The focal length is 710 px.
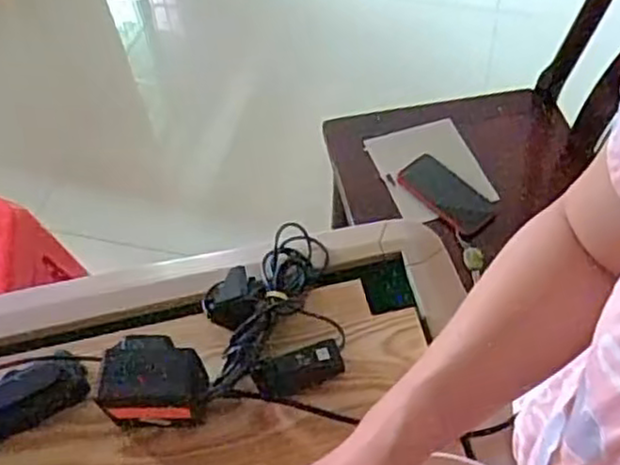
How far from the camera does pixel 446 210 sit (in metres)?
1.142

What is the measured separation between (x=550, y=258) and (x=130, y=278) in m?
0.433

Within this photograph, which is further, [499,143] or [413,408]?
[499,143]

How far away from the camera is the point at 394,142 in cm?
121.6

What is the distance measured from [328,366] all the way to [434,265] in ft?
0.518

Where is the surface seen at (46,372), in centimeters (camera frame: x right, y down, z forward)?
(-23.2, 12.3, 63.5)

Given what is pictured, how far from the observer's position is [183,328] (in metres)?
0.662

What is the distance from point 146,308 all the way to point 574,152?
2.576 feet

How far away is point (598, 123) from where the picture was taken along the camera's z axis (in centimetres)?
114.5

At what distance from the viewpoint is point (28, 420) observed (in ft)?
2.055

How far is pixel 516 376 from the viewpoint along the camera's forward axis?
42.9 centimetres

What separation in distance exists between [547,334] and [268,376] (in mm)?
268

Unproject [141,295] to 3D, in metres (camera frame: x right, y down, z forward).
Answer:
(-0.165, 0.061, 0.703)

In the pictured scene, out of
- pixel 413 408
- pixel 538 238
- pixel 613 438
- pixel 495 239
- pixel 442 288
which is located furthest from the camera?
pixel 495 239

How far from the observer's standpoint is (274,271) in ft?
2.254

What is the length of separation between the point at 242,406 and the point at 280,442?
0.045m

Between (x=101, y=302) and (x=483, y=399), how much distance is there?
0.413m

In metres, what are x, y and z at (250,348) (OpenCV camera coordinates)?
(-0.051, 0.101, 0.621)

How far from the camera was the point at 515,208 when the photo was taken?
1.136 m

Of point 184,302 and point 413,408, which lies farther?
point 184,302

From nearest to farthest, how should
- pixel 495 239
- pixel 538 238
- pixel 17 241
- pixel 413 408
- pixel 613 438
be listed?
1. pixel 613 438
2. pixel 413 408
3. pixel 538 238
4. pixel 17 241
5. pixel 495 239

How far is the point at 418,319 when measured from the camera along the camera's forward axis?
2.181 ft
